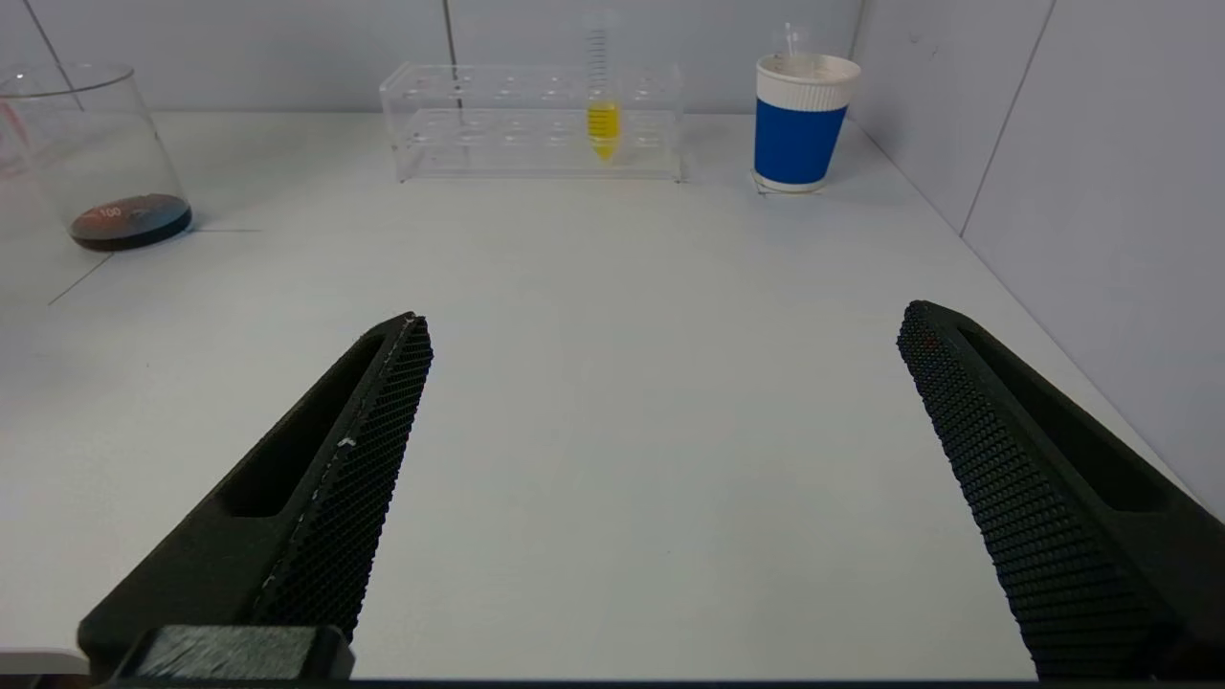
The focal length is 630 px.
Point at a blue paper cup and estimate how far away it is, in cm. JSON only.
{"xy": [806, 82], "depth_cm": 44.1}
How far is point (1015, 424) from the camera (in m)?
0.089
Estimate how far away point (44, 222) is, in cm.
45.6
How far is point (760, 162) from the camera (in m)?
0.499
